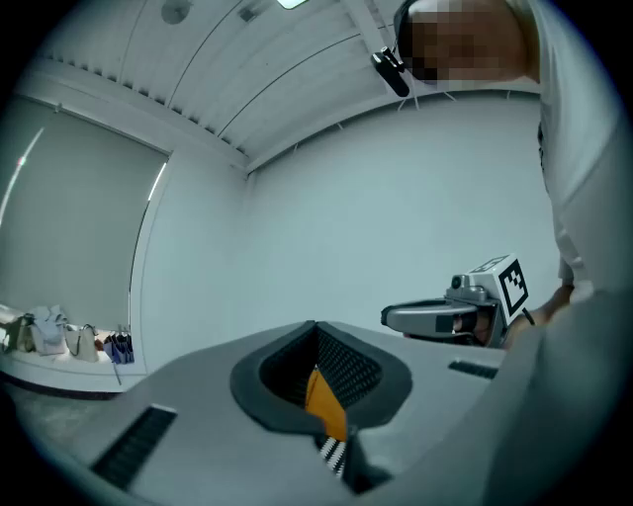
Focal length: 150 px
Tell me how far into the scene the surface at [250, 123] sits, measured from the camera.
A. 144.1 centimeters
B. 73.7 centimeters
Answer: A
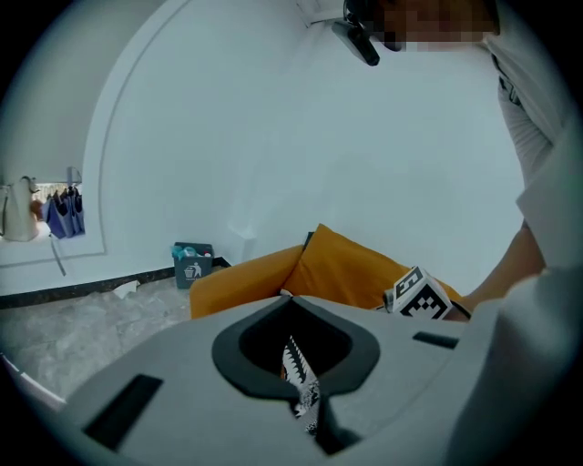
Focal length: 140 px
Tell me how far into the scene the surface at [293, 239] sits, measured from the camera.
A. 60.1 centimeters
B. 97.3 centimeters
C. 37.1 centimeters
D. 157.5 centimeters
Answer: B
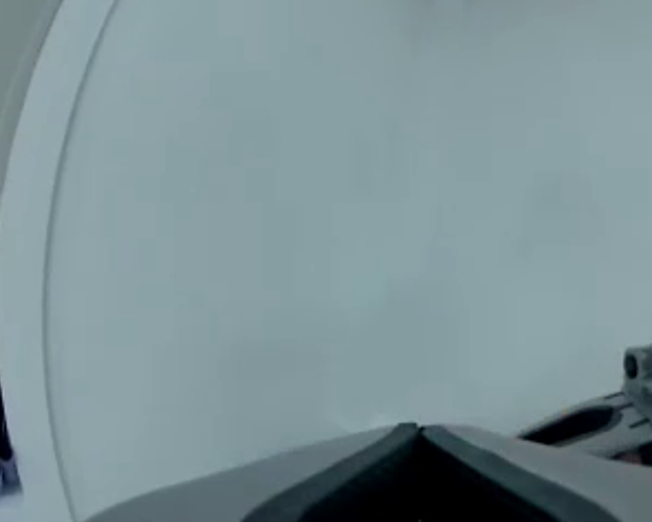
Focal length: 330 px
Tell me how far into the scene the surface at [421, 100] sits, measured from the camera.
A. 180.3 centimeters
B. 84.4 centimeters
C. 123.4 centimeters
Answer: C
